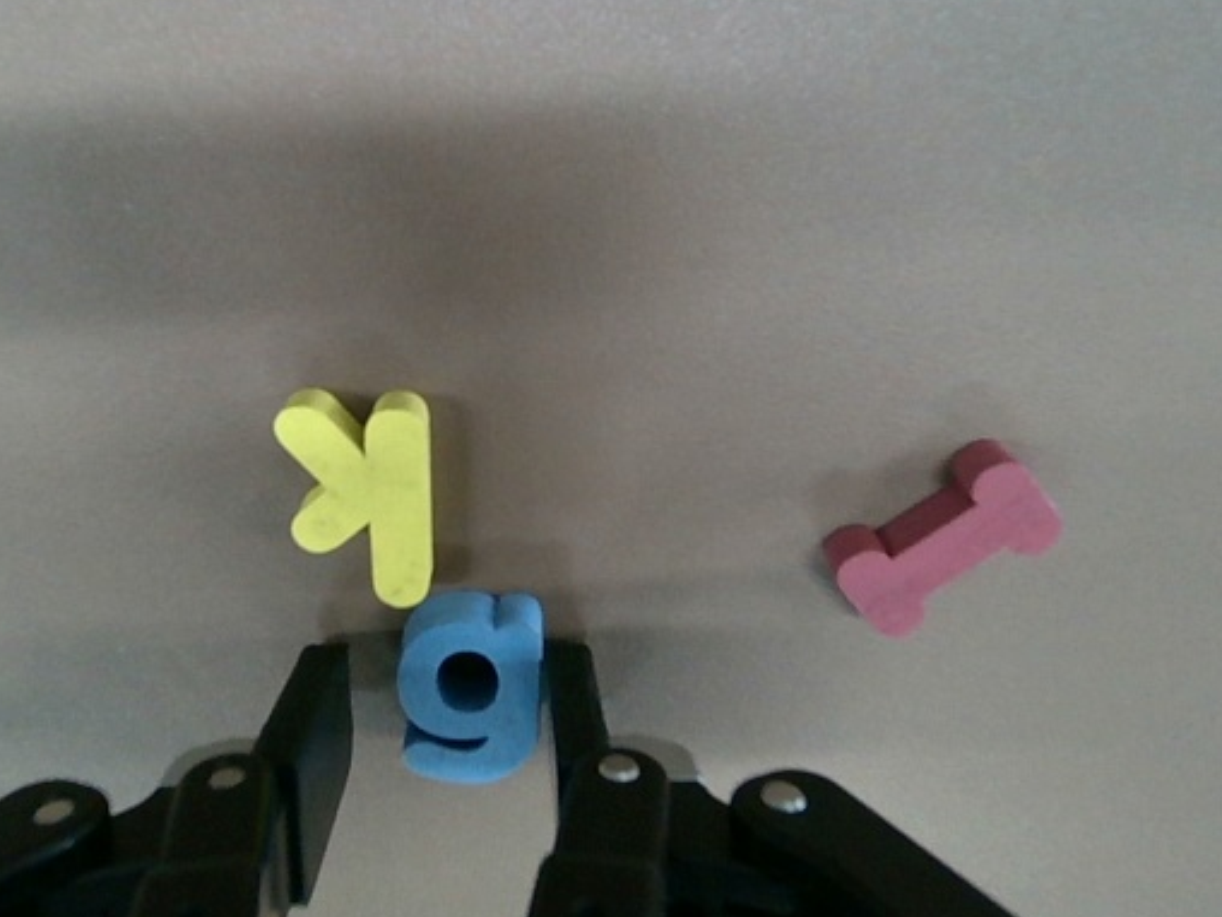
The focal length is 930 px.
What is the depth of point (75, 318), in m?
0.137
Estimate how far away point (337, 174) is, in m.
0.129
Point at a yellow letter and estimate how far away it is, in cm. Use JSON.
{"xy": [374, 487], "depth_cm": 13.7}
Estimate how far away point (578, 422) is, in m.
0.141
